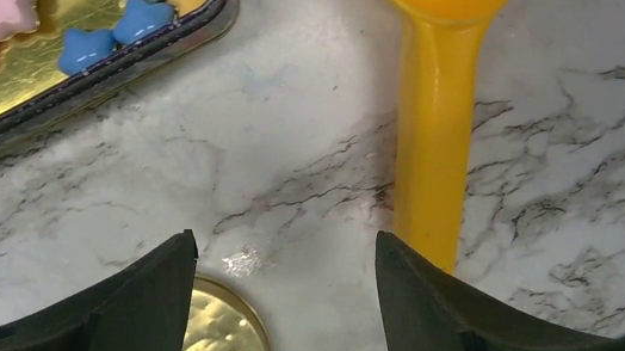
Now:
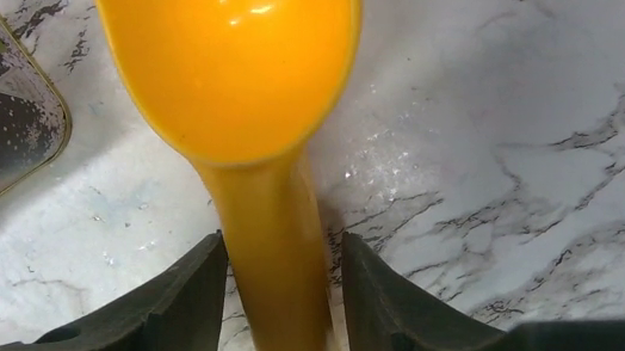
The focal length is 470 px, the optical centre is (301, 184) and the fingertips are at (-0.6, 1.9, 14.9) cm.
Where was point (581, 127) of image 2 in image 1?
[623, 62]
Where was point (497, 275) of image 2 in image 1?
[548, 176]
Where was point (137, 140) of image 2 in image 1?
[288, 30]
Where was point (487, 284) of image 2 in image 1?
[539, 184]
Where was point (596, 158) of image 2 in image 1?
out of view
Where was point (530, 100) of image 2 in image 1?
[586, 36]
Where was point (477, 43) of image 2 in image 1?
out of view
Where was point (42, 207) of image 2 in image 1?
[203, 76]
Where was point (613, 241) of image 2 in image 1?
out of view
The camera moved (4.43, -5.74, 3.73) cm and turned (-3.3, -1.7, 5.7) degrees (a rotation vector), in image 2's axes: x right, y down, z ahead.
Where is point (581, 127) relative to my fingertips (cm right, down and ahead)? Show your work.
In image 1: (623, 62)
Lens distortion: small
Corrected for the turn = (623, 62) rotated by (3.3, 1.7, -5.7) degrees = (635, -4)
Disparity in y = -4 - 127 = -131 px
Pixels from centre = -4 - 184 = -188 px
Depth = (focal length * move down - pixels from centre * move ahead) / disparity = (470 * (-5.74) - (-188) * 3.73) / (-131) = (-2697.8 - (-701.24)) / (-131) = -1996.56 / (-131) = 15.2 cm
Right of the camera = (x - centre x) * depth / focal length = (581 - 301) * 15.2 / 470 = 9.1 cm
Down from the camera = (y - centre y) * depth / focal length = (127 - 184) * 15.2 / 470 = -1.8 cm
Offset = (right, down, depth) - fingertips = (9.1, -1.8, 15.2) - (-0.6, 1.9, 14.9) = (9.7, -3.7, 0.3) cm
Between the fingers? no
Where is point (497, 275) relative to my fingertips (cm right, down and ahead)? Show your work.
In image 1: (548, 176)
Lens distortion: small
Corrected for the turn = (548, 176) rotated by (3.3, 1.7, -5.7) degrees = (564, 123)
Disparity in y = 123 - 275 = -152 px
Pixels from centre = 123 - 184 = -61 px
Depth = (focal length * move down - pixels from centre * move ahead) / disparity = (470 * (-5.74) - (-61) * 3.73) / (-152) = (-2697.8 - (-227.53)) / (-152) = -2470.27 / (-152) = 16.3 cm
Right of the camera = (x - centre x) * depth / focal length = (497 - 301) * 16.3 / 470 = 6.8 cm
Down from the camera = (y - centre y) * depth / focal length = (275 - 184) * 16.3 / 470 = 3.2 cm
Offset = (right, down, depth) - fingertips = (6.8, 3.2, 16.3) - (-0.6, 1.9, 14.9) = (7.4, 1.3, 1.4) cm
Between the fingers? no
